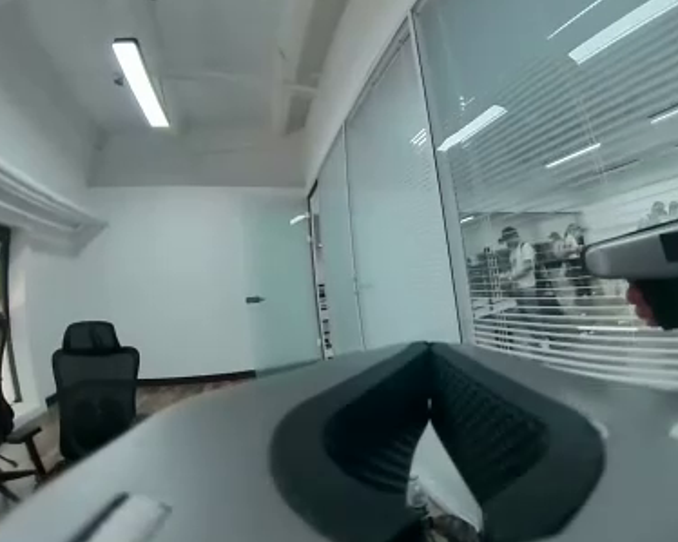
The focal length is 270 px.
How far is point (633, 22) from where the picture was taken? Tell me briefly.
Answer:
Depth: 161 mm.
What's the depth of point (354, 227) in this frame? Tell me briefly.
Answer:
About 1730 mm.
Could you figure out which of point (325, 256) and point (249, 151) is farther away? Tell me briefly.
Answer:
Point (249, 151).
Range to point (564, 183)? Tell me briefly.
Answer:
Close to 411 mm.
